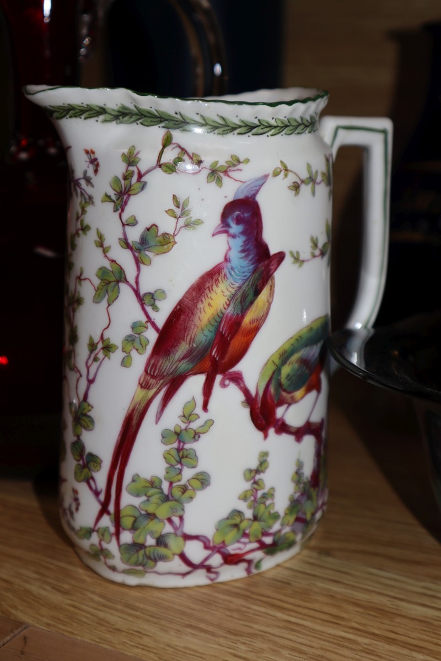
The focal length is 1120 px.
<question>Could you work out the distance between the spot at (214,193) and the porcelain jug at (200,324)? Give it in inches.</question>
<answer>approximately 1.8 inches</answer>
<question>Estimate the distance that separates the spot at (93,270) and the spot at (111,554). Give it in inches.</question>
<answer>approximately 4.0 inches</answer>
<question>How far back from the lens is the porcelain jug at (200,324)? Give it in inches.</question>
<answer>approximately 15.0 inches</answer>
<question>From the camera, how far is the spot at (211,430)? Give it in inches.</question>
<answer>approximately 15.3 inches</answer>
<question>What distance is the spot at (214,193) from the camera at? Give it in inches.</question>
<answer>approximately 14.8 inches</answer>
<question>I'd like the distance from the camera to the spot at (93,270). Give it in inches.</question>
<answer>approximately 15.3 inches</answer>
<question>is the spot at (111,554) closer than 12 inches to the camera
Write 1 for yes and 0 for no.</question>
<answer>0</answer>
